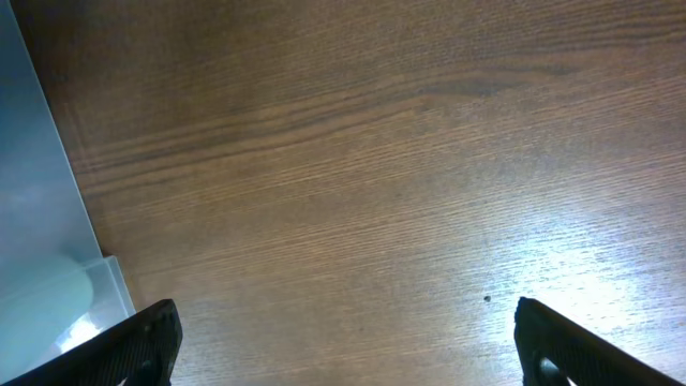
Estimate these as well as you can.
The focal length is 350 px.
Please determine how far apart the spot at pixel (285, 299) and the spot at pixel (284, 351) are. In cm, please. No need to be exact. approx 5 cm
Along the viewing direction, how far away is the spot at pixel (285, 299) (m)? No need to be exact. Depth: 0.27 m.
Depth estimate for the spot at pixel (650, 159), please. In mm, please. Depth: 233 mm.
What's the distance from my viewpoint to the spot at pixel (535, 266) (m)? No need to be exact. 0.25 m, roughly.
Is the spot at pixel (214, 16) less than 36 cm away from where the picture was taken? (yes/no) yes
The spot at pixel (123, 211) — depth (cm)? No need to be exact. Approximately 27 cm.
